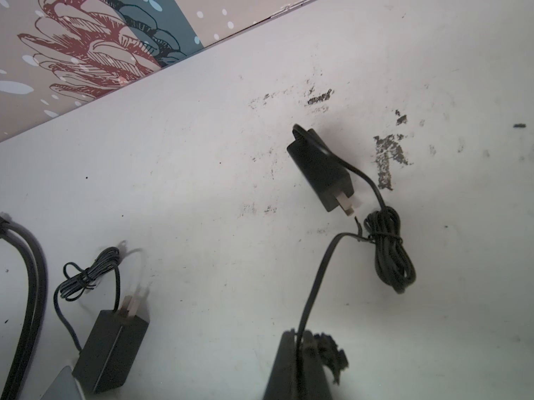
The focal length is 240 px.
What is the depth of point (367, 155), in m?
0.196
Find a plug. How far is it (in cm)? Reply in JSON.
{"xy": [328, 178], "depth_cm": 16.3}
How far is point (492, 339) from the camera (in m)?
0.133
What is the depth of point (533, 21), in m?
0.185
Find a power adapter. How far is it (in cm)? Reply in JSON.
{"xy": [109, 350], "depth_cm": 18.8}
